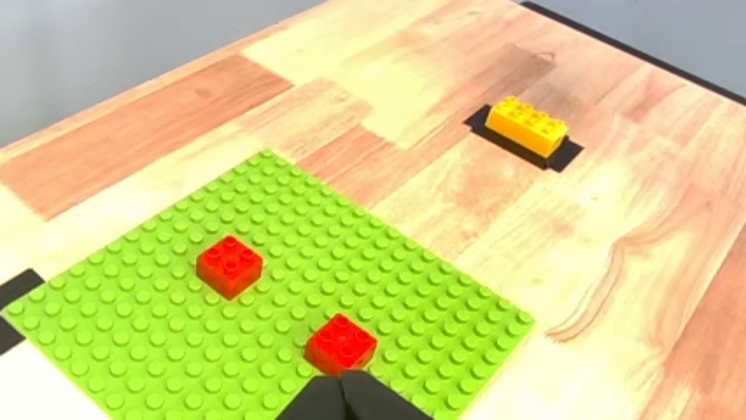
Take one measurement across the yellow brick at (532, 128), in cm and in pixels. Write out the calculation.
Real size ~ 6.8 cm
Edge pixels: (492, 107), (560, 143)
Size in pixels = sqrt((560 - 492)**2 + (143 - 107)**2) = 77 px
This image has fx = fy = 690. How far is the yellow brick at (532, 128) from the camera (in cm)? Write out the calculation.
Depth = focal length * real size / size in pixels = 690 * 6.8 / 77 = 60.9 cm
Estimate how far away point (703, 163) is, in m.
0.640
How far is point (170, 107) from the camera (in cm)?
60.8
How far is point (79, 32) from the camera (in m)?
1.193
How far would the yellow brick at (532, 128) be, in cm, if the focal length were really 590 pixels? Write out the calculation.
Depth = focal length * real size / size in pixels = 590 * 6.8 / 77 = 52.1 cm
